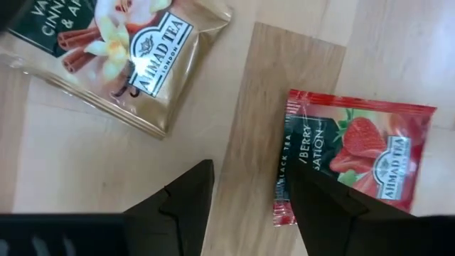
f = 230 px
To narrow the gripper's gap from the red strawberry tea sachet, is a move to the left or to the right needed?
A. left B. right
B.
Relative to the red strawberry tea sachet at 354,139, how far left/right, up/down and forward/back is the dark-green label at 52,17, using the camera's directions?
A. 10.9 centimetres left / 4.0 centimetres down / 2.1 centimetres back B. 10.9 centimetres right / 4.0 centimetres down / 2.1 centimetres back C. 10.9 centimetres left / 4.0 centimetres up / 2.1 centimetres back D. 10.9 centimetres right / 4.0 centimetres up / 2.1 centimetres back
C.
